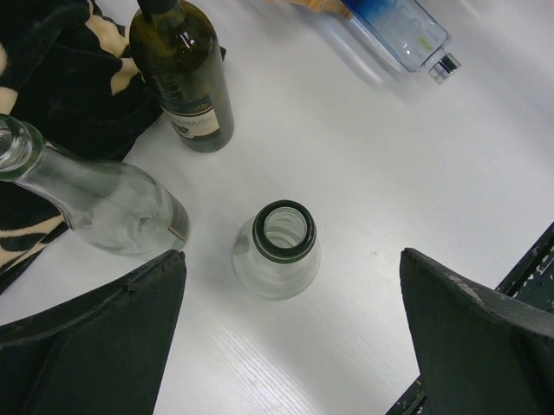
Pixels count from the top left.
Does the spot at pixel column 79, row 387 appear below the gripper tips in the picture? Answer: yes
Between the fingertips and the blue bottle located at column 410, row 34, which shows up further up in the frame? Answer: the blue bottle located at column 410, row 34
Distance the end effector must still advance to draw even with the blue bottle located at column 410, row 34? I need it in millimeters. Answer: 394
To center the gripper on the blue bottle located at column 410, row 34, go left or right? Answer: right
